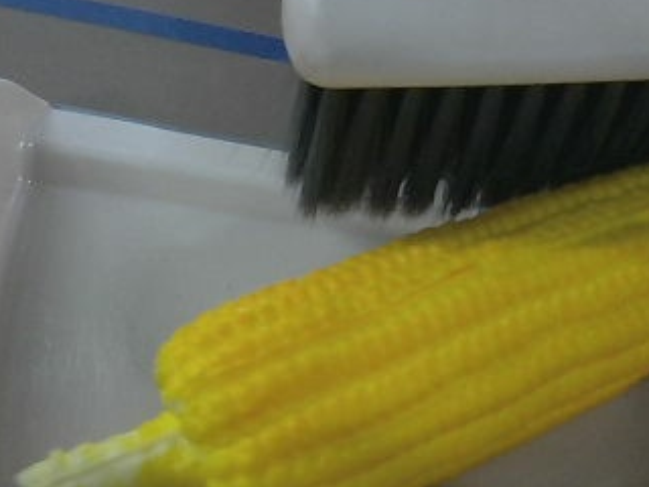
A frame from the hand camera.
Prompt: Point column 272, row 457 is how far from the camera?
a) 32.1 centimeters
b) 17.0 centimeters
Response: b

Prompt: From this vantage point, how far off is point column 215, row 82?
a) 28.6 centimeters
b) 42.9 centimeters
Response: a

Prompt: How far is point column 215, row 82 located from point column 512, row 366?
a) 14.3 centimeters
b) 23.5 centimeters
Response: a

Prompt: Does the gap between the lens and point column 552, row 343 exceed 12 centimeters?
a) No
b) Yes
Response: b

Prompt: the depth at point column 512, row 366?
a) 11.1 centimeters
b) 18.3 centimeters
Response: b

